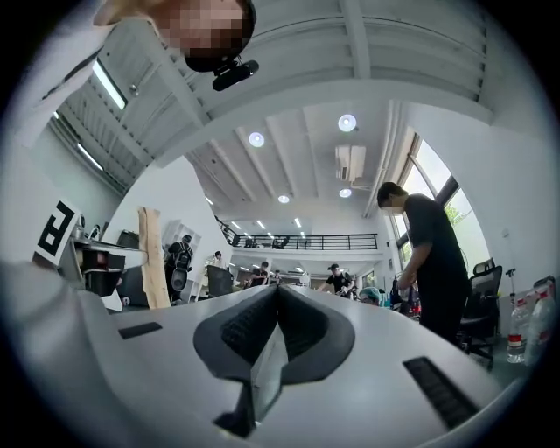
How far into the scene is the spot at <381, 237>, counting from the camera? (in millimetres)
Roughly 4621 mm from the viewpoint.

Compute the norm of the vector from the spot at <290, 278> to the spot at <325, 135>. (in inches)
Roughly 241.4 in in a straight line.

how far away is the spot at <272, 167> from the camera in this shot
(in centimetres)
It's 570.7 cm away.

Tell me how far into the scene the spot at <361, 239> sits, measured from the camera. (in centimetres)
Depth: 518.0 cm.

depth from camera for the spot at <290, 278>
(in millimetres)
It's about 5970 mm away.

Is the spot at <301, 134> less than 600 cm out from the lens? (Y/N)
Y

